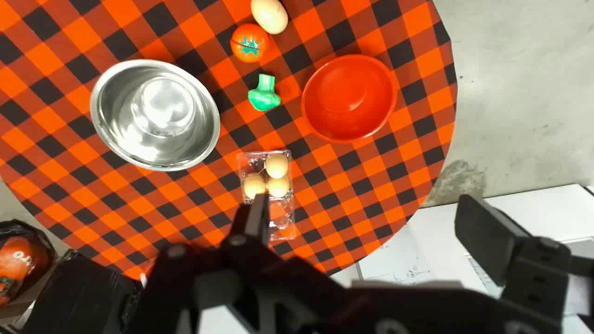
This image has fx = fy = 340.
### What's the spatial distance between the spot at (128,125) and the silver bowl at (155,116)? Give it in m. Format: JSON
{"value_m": 0.047}

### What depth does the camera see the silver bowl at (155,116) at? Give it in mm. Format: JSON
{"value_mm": 596}

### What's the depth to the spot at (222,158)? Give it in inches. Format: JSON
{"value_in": 26.5}

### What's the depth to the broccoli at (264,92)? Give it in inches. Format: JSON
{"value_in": 22.2}

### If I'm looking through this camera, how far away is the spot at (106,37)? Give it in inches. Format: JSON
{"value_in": 21.1}

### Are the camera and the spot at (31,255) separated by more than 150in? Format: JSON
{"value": false}

